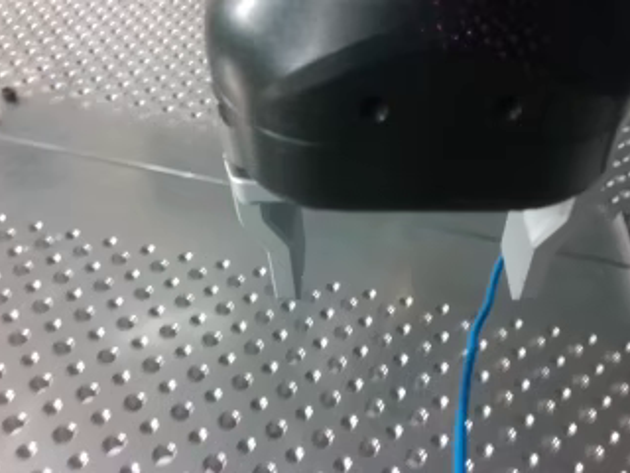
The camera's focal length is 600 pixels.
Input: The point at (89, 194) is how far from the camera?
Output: About 35.5 centimeters.
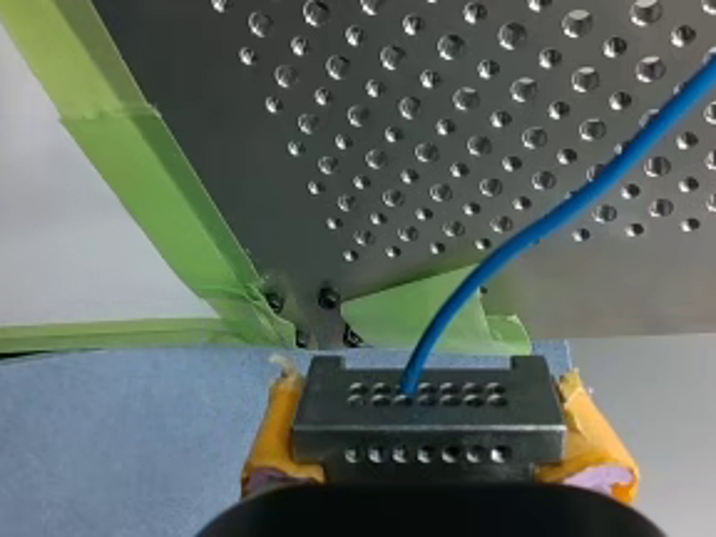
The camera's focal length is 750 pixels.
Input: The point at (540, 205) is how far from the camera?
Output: About 28.9 centimeters.
